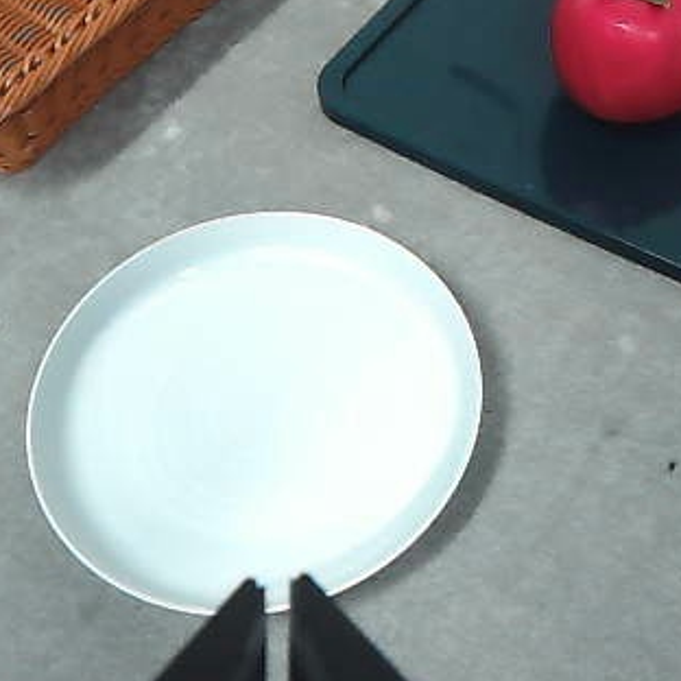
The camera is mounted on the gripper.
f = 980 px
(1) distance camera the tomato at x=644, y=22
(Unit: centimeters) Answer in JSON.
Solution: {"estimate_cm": 39.7}
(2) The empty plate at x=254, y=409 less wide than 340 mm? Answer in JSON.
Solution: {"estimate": true}
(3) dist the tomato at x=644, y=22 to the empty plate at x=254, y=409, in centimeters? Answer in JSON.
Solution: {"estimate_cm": 22.1}
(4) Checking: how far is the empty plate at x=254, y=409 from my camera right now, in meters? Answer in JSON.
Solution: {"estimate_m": 0.407}
